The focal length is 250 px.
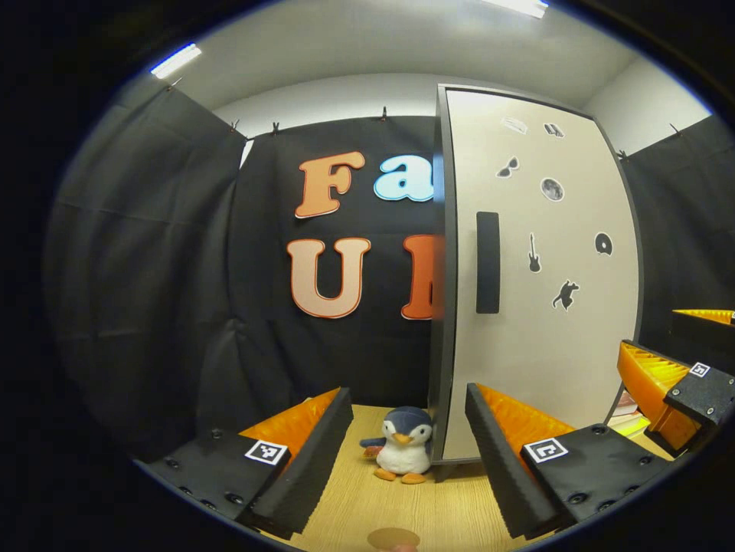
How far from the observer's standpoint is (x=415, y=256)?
77.7 cm

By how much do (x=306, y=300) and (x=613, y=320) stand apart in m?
0.871

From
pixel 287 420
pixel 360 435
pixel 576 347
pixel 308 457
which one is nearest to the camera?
pixel 308 457

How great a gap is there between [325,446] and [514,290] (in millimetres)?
305

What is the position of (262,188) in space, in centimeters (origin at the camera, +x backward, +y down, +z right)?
(-92.1, -41.7, -45.8)

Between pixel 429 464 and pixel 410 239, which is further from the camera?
pixel 410 239

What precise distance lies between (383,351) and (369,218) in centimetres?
51.6

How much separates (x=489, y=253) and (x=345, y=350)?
0.677m

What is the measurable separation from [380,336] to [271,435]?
2.389 ft

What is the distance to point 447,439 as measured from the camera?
0.300 meters

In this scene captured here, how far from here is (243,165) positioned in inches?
37.27

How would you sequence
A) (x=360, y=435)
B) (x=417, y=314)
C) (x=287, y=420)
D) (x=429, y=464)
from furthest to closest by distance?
(x=417, y=314) > (x=360, y=435) > (x=429, y=464) > (x=287, y=420)

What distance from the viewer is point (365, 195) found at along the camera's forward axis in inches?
33.27

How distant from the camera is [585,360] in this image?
0.825 feet

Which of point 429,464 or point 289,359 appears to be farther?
point 289,359

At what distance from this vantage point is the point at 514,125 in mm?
296

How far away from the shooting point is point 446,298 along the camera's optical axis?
0.315 metres

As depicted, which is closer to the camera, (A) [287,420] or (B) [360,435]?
(A) [287,420]

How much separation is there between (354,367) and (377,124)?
3.617 ft

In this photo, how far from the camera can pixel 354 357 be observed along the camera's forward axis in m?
0.808

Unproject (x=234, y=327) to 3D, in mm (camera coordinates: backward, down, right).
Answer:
(-853, 224, -534)

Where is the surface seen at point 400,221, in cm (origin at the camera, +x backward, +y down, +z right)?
(-81.0, -20.9, 11.0)

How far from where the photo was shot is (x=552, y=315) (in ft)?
0.893
